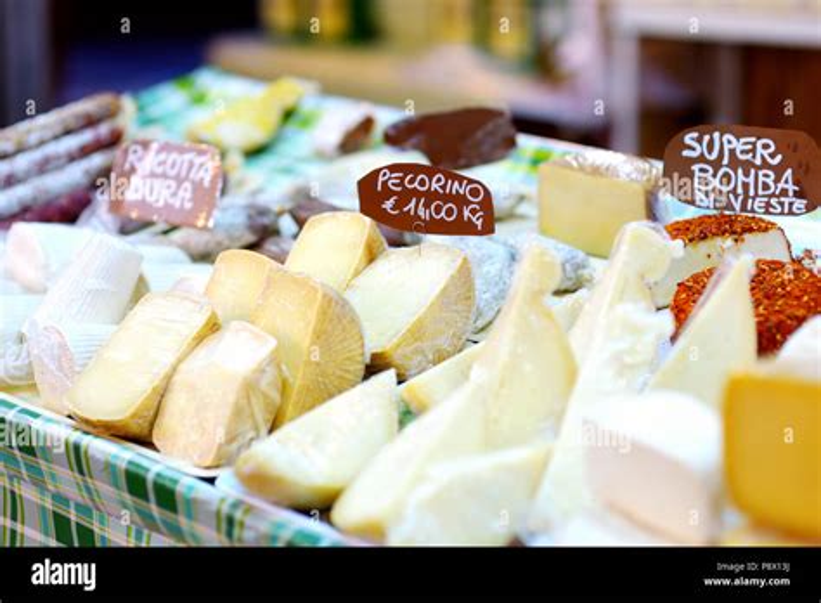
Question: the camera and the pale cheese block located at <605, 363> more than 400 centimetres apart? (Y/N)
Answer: N

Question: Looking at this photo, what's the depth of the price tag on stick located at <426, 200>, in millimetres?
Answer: About 1840 millimetres

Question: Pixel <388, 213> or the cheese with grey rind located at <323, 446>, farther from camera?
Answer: Pixel <388, 213>

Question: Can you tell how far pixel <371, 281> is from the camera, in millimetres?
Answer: About 1820 millimetres

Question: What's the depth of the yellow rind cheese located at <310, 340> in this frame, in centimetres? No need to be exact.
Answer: About 164 centimetres

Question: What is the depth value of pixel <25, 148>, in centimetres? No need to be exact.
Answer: About 241 centimetres

